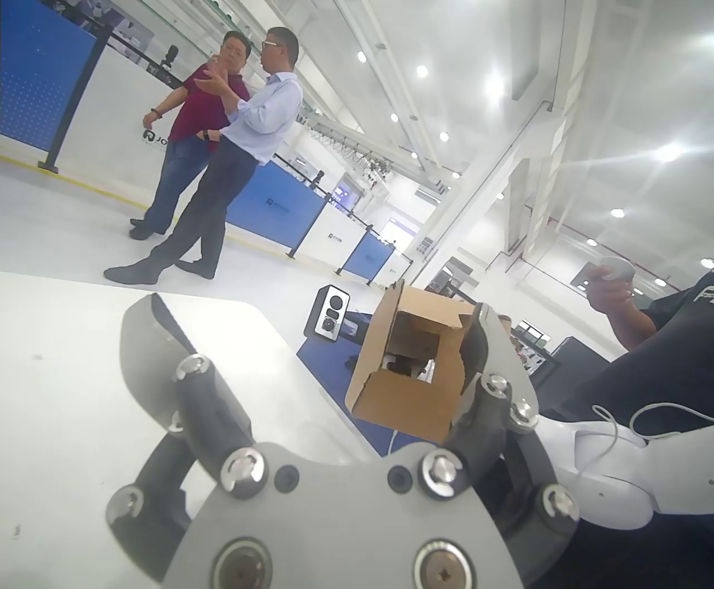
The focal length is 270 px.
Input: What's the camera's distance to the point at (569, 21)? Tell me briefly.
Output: Estimated at 3.11 metres.
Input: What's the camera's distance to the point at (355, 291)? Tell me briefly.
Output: Estimated at 4.80 metres.
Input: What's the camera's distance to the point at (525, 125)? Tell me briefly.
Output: Estimated at 4.69 metres.
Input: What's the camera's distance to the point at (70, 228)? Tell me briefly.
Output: Estimated at 1.66 metres.
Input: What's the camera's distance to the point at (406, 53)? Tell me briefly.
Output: Estimated at 4.26 metres.
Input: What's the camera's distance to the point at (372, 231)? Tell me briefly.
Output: Estimated at 5.17 metres.
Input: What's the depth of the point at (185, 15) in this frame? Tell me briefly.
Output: I'd estimate 3.86 metres.
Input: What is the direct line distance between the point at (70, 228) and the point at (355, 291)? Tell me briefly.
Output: Just about 3.75 metres.
